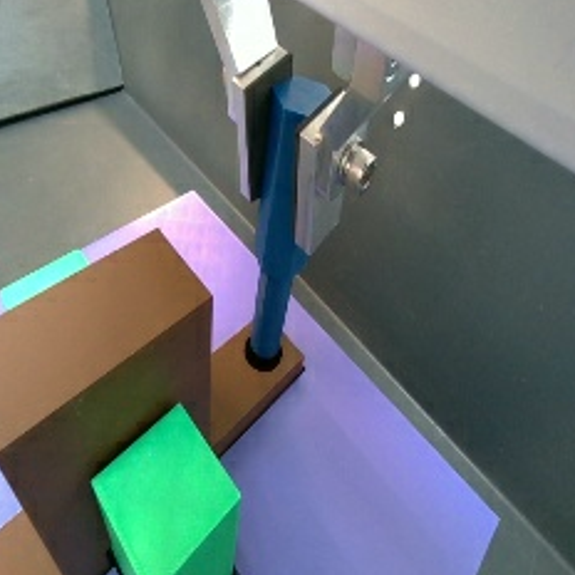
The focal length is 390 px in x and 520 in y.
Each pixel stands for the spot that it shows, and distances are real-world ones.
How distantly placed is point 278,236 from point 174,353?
0.06 metres

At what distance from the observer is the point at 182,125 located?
0.39 m

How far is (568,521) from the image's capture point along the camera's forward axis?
0.735 feet

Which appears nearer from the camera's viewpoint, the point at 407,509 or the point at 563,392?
the point at 407,509

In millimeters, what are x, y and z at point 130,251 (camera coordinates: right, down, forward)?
(-49, -8, 118)

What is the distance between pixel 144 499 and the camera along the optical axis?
0.10 metres

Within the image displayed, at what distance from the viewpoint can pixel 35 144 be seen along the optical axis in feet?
1.19

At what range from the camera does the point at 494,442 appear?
0.797 feet

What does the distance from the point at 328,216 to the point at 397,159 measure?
13.4cm

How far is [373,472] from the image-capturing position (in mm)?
179

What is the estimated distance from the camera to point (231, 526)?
115 millimetres

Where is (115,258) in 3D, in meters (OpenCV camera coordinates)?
(-0.052, -0.007, 0.115)

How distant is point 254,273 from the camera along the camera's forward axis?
0.24m

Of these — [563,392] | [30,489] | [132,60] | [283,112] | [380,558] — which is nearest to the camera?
[30,489]

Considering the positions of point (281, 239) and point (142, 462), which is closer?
point (142, 462)

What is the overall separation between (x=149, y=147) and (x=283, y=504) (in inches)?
12.53

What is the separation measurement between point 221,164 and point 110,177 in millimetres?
105
